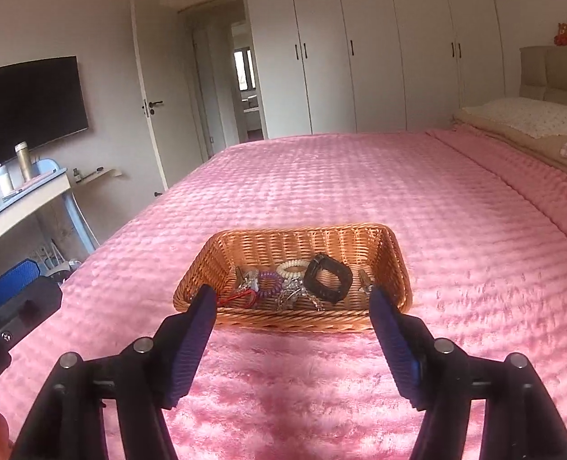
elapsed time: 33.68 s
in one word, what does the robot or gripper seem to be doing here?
grasping
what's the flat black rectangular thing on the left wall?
a tv screen
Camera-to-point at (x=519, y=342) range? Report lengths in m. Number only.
0.23
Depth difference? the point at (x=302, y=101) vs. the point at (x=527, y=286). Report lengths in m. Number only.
1.68
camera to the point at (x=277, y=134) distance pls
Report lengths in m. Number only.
2.14
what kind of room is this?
it looks like a bedroom with white wardrobes along the back.
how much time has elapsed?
33.68 s have elapsed.
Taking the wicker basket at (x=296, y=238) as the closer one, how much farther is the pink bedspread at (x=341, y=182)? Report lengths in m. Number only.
0.31
